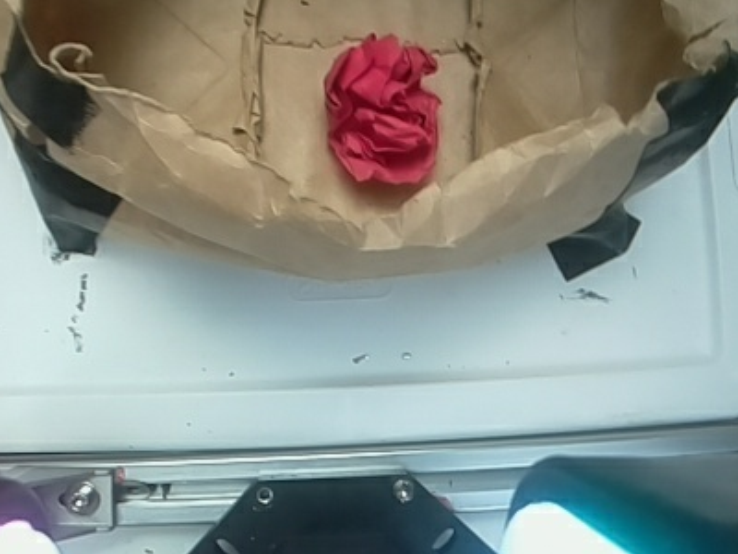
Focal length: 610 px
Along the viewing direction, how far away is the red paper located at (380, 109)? 10.0 inches
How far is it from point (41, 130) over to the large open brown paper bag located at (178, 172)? 1.7 inches
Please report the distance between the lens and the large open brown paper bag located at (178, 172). 6.4 inches
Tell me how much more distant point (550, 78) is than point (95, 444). 1.6 inches
